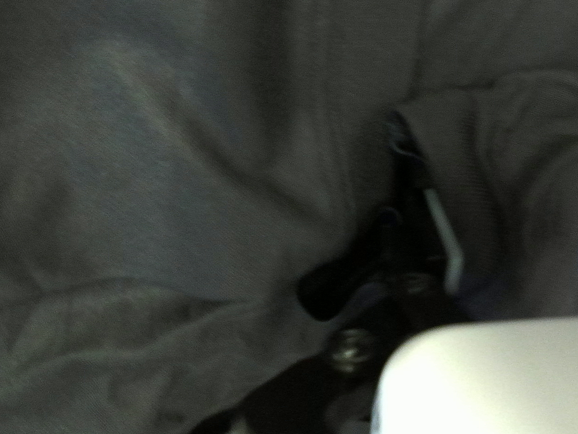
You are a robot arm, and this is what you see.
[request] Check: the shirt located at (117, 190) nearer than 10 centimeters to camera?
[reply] nope
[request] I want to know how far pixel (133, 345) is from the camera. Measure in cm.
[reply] 18.7
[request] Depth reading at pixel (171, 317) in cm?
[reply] 19.1
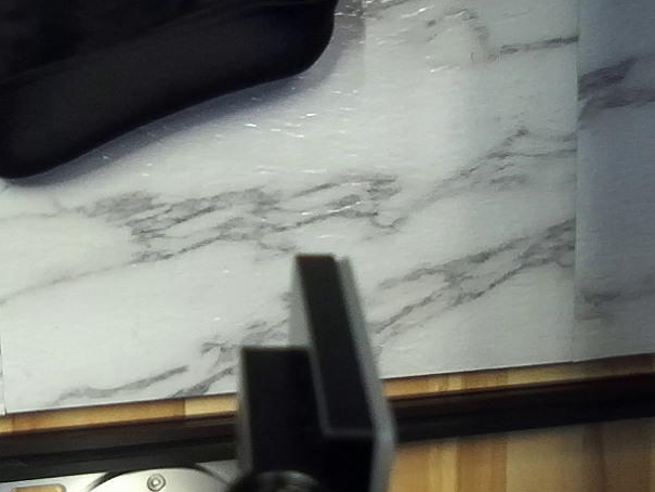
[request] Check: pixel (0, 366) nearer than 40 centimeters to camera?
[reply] nope
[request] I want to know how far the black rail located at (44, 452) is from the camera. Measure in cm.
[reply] 54.4
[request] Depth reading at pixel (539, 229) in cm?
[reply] 62.1
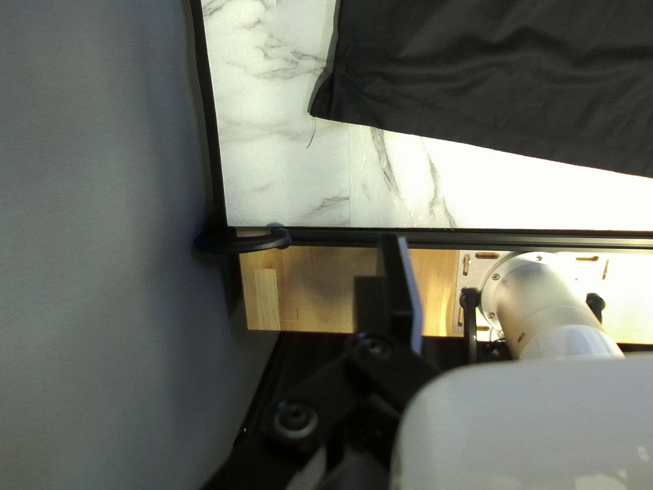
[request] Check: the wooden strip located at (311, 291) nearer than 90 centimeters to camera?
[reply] yep
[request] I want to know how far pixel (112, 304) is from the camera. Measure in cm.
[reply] 44.1
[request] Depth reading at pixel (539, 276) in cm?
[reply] 53.8
